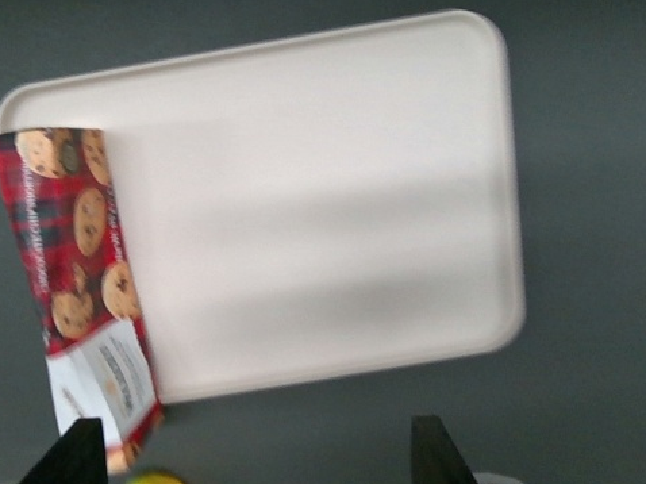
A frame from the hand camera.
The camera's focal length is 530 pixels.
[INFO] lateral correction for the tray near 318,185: Right 0.033 meters
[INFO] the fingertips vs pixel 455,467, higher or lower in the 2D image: Higher
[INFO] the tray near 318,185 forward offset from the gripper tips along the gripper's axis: 0.260 meters
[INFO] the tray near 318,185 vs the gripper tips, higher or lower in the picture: Higher
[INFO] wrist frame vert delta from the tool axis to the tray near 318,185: Up 0.061 meters
